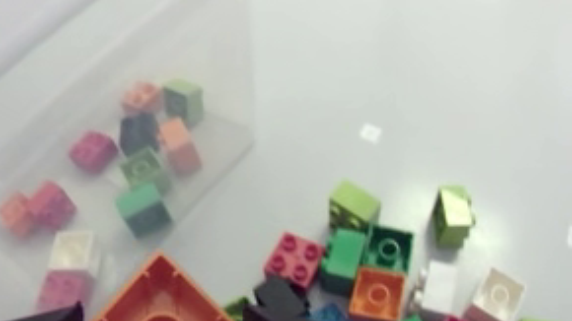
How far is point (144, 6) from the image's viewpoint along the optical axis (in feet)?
1.163

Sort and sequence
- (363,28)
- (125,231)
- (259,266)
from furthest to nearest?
(363,28) → (259,266) → (125,231)

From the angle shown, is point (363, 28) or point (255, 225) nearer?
point (255, 225)

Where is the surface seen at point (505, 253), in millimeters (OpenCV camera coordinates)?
(165, 61, 295)

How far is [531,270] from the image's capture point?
0.931ft

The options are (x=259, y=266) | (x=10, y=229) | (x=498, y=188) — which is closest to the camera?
(x=10, y=229)

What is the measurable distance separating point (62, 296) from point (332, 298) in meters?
0.175

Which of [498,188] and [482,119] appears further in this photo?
[482,119]

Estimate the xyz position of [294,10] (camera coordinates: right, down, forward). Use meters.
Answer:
(0.017, -0.173, 0.503)

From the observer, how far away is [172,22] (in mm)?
207

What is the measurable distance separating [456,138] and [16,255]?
336 millimetres

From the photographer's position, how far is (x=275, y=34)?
47.6cm

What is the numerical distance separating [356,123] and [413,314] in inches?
6.95

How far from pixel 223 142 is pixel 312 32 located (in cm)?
20.3

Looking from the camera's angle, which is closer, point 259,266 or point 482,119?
point 259,266

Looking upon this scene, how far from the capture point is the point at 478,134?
14.35 inches

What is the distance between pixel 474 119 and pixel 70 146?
0.329m

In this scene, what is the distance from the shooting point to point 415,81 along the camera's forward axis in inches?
16.13

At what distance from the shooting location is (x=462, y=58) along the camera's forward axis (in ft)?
1.404

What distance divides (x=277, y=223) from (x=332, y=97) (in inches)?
5.46

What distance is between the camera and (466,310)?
10.21 inches

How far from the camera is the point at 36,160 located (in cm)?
16.6

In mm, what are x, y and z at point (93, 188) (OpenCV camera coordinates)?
(-104, 14, 226)
